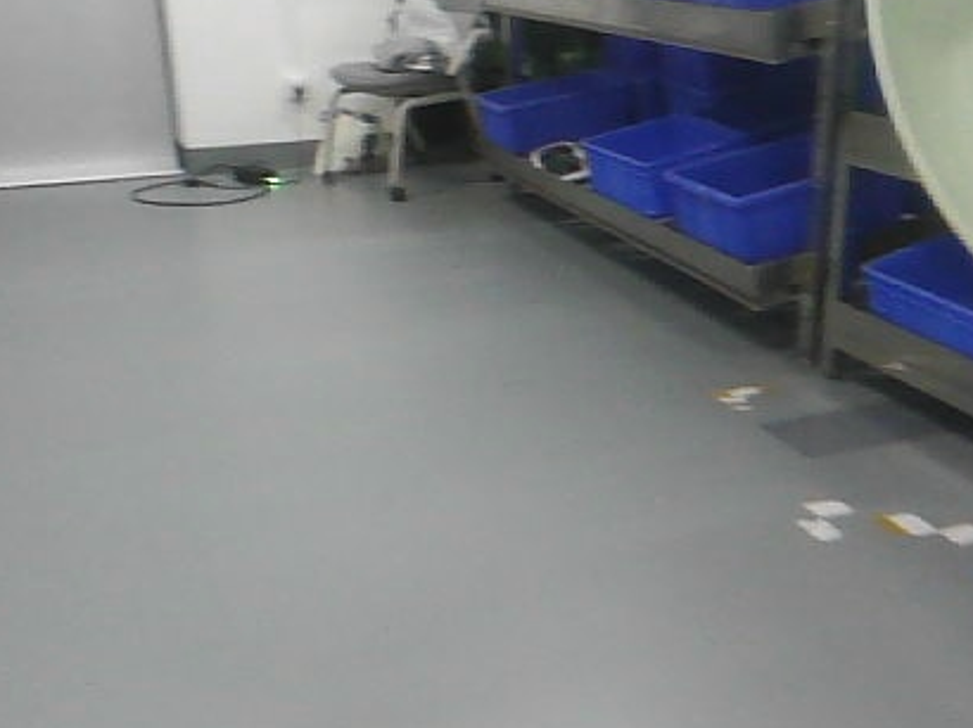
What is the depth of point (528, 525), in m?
2.03
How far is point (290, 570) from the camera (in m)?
1.88
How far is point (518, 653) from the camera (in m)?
1.67
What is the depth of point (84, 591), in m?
1.88
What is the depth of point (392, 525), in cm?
201.7
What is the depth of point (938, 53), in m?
0.25
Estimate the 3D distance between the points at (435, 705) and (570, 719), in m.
0.18
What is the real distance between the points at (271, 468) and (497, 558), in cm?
49.8
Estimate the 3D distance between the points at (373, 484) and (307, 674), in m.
0.57
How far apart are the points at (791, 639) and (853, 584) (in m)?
0.19
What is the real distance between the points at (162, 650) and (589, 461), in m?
0.88
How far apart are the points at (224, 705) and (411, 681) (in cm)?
25.3
